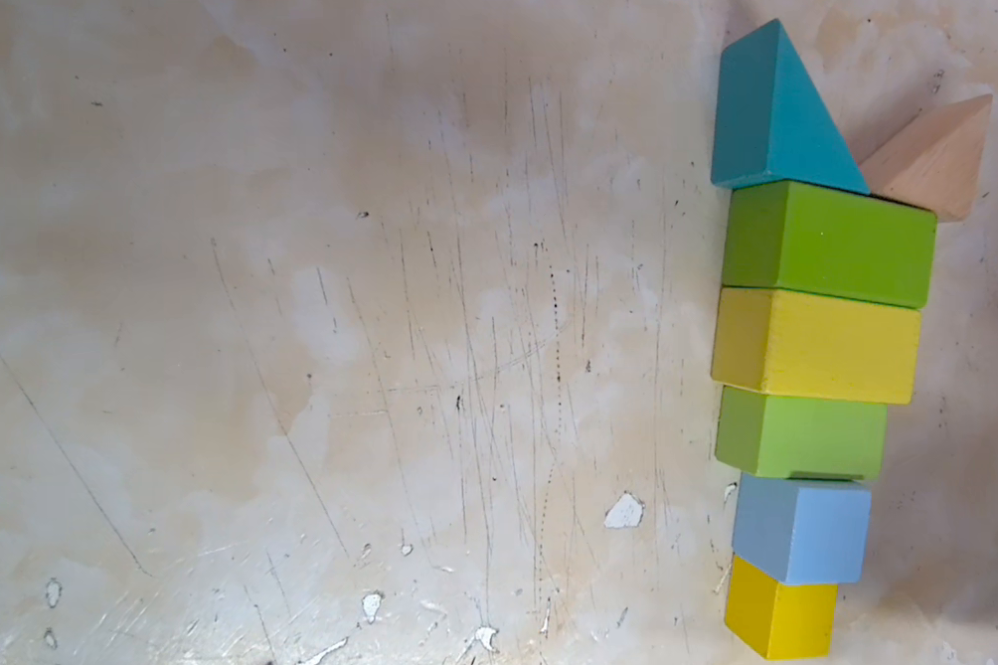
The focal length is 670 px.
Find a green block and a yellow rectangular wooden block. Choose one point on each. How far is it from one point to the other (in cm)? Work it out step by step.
Green block: pixel (812, 240), depth ≈ 19.8 cm
Yellow rectangular wooden block: pixel (819, 347), depth ≈ 20.4 cm
Offset in the image plane ≈ 3.0 cm
Depth offset = 20.4 - 19.8 = 0.6 cm
Total distance = sqrt(offset in the image plane^2 + depth offset^2) = sqrt(3.0^2 + 0.6^2) = 3.1 cm
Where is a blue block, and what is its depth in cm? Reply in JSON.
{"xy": [779, 140], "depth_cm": 19.1}
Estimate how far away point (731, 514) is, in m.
0.23
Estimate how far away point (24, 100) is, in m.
0.15
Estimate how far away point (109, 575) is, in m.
0.16
